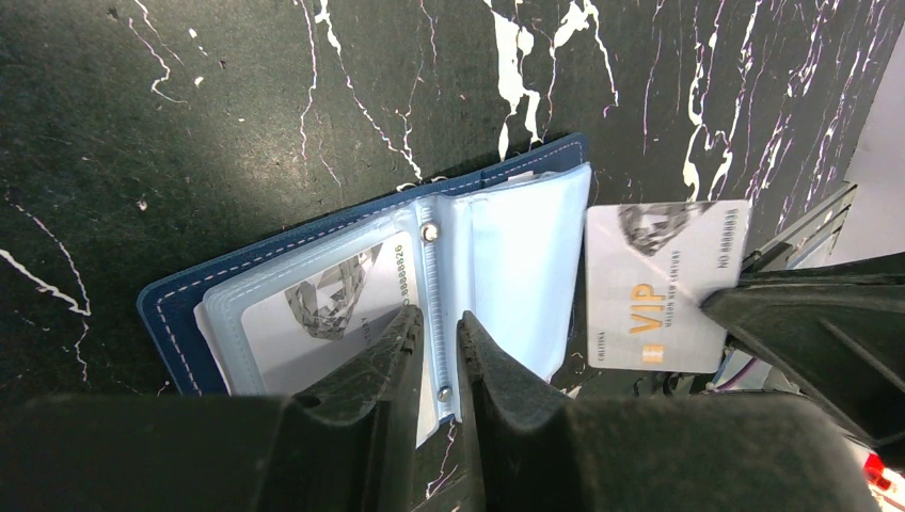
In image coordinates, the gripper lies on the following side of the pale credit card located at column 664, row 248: left.
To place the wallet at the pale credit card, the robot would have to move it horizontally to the right in the image.
